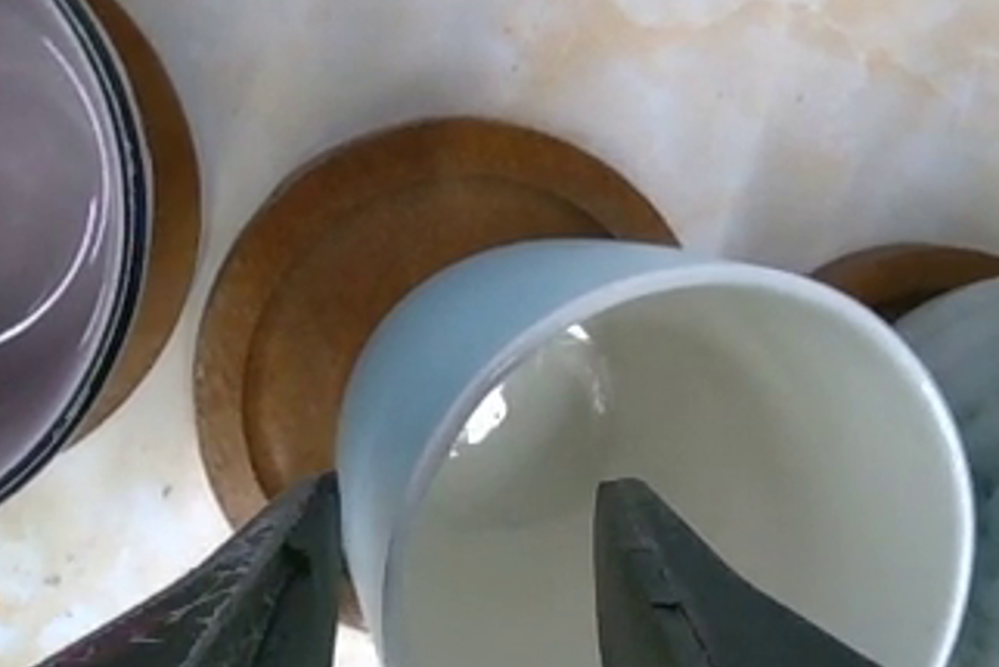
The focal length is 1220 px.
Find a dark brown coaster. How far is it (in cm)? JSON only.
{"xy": [392, 209], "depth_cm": 24.3}
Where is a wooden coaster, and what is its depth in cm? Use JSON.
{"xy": [904, 274], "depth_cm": 27.2}
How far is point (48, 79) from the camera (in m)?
0.219
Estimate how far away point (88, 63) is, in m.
0.145
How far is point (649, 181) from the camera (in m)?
0.264
